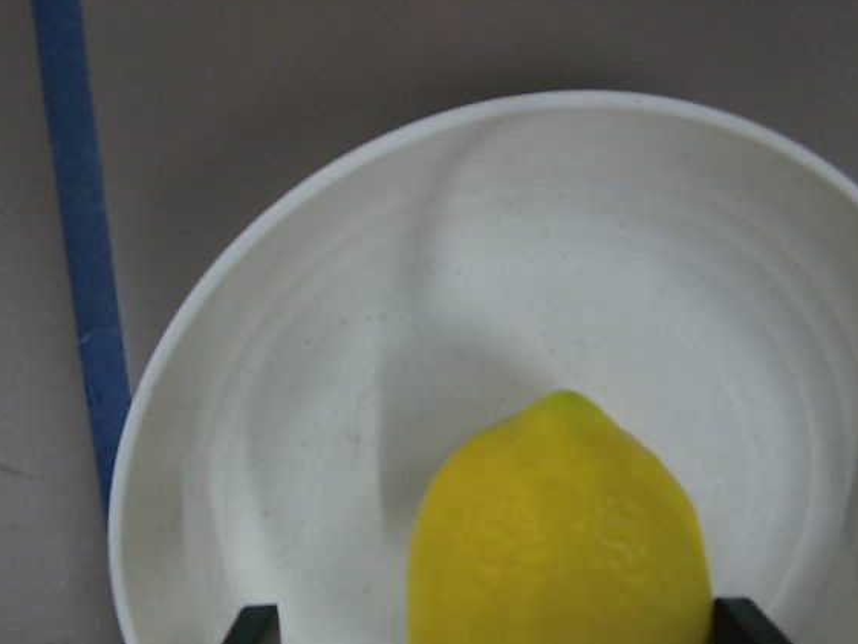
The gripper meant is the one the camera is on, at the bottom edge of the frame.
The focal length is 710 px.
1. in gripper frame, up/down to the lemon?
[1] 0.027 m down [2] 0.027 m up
2
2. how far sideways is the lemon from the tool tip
0.009 m to the right
